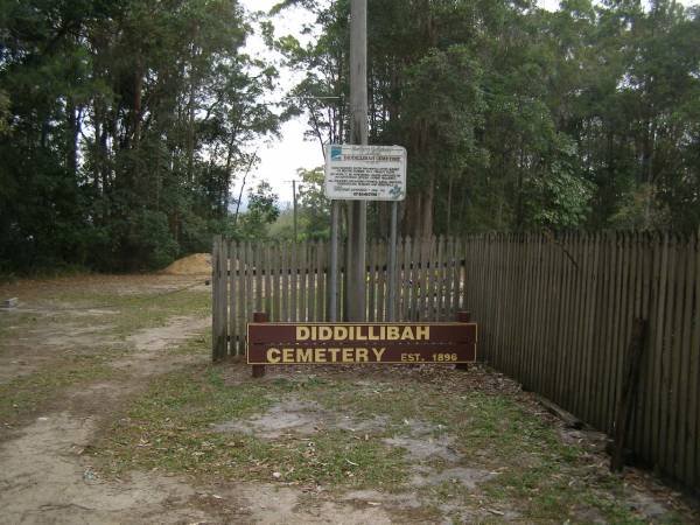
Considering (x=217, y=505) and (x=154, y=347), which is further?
(x=154, y=347)

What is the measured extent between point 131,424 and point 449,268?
187 inches

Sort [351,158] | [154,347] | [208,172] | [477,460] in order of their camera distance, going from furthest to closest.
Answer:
1. [208,172]
2. [154,347]
3. [351,158]
4. [477,460]

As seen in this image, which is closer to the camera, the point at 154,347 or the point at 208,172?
the point at 154,347

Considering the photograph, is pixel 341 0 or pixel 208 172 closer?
pixel 341 0

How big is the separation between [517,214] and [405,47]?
1379cm

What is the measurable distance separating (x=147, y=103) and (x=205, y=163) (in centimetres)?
637

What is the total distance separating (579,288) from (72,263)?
23.6 meters

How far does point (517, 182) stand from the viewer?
34500 mm

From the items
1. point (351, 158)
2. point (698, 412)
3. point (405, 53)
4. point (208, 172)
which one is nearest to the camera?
point (698, 412)

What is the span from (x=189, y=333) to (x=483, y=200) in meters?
27.6

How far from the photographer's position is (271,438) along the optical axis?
572 centimetres

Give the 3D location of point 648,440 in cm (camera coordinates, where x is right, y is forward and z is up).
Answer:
(232, 489, -139)

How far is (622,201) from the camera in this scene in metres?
35.2

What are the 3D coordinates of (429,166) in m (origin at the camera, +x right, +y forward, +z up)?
(3.20, 25.08, 3.85)

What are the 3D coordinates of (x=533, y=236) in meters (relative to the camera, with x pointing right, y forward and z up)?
(2.13, 7.25, 0.30)

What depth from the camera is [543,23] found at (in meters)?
32.5

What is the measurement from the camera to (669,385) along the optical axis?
4664mm

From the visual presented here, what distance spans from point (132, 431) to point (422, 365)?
4086 millimetres

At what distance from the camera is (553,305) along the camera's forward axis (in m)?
6.72

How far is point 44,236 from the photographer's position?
24.5 metres

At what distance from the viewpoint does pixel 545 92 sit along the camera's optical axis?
29562mm

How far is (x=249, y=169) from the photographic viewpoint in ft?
119
